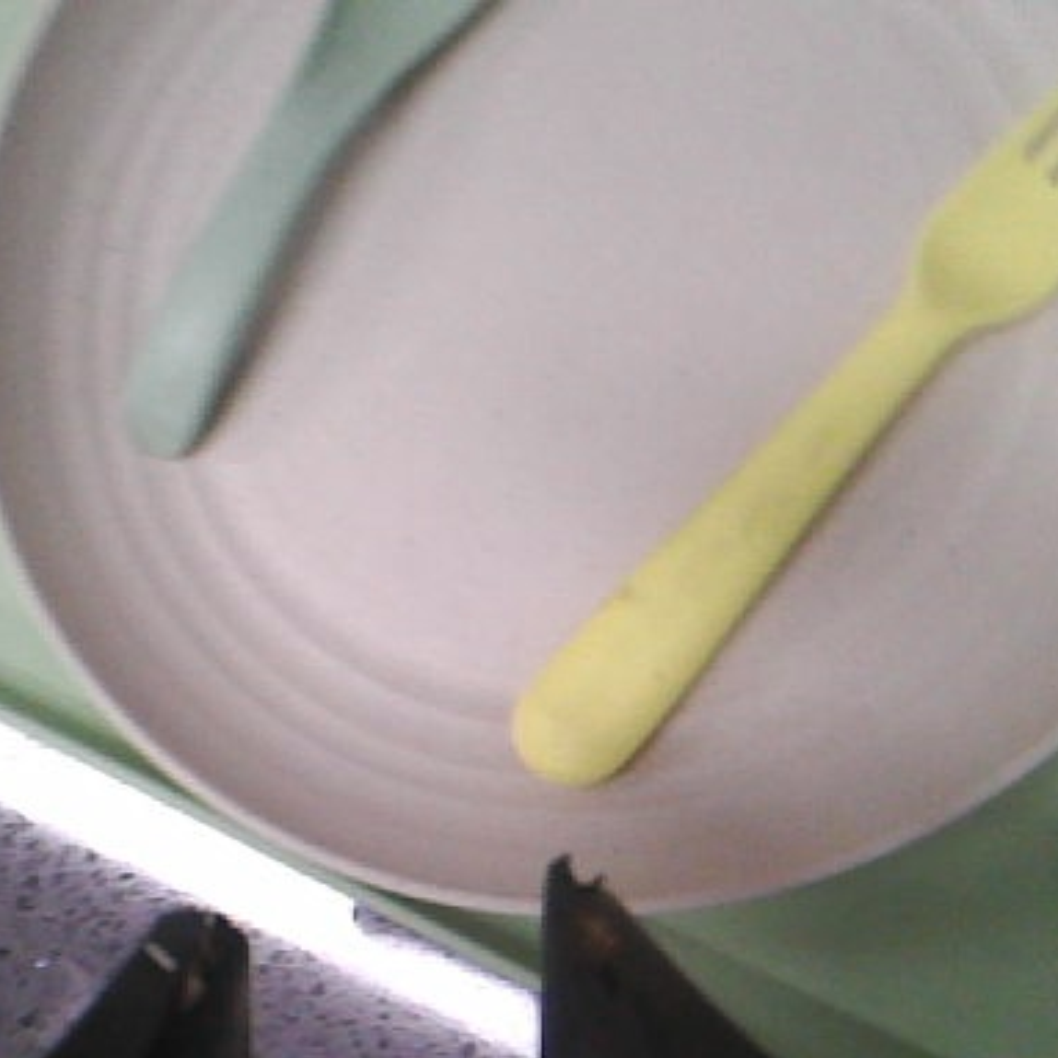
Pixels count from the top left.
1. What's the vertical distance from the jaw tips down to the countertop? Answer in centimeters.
14.2 cm
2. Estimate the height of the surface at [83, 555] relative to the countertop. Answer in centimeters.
2.3 cm
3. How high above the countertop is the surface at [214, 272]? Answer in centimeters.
1.6 cm
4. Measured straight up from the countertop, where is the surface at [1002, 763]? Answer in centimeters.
3.3 cm
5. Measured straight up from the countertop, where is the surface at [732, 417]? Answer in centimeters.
0.0 cm
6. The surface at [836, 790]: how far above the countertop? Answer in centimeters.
2.3 cm
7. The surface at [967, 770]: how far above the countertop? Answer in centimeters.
3.1 cm
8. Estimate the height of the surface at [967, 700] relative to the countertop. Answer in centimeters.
2.3 cm
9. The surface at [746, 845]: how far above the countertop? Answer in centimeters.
2.6 cm
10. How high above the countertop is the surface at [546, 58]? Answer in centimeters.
0.0 cm
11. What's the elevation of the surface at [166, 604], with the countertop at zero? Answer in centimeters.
1.5 cm
